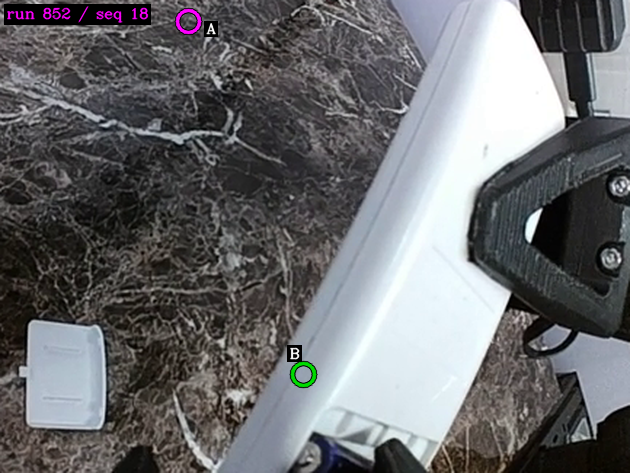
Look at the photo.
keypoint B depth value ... 87 millimetres
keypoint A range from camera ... 349 millimetres
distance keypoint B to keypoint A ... 337 millimetres
